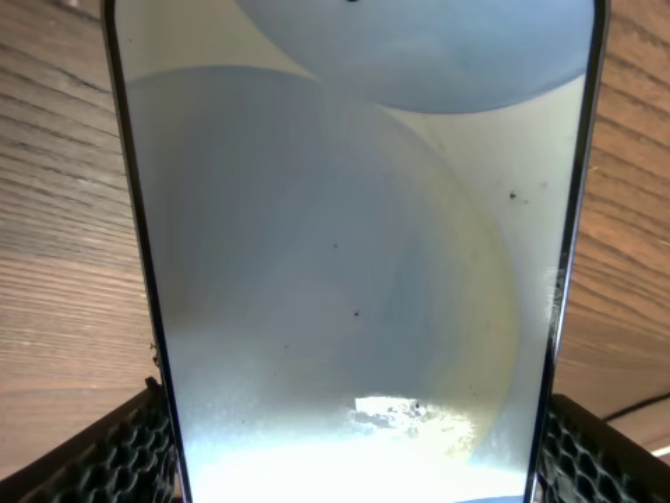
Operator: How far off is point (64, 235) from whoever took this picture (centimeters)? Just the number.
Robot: 12.9
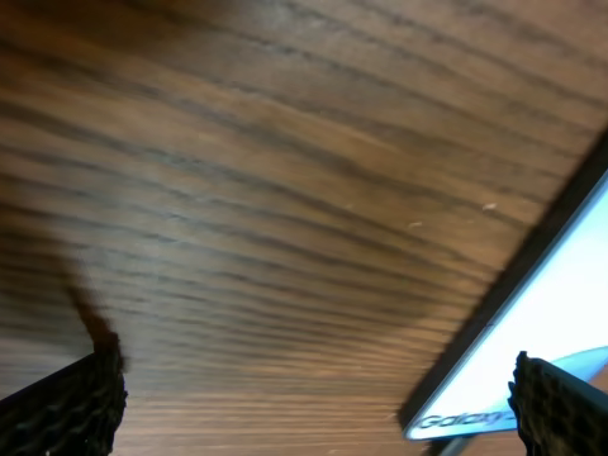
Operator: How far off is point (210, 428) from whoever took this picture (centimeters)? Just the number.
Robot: 12.7
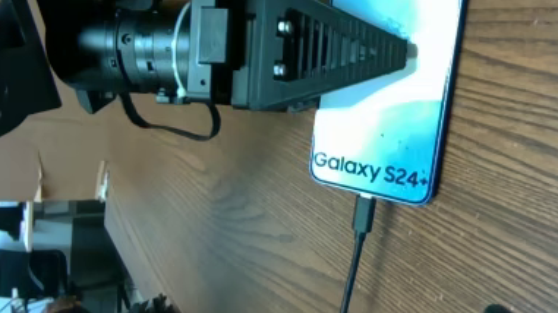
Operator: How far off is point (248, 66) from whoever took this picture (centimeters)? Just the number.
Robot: 23.6
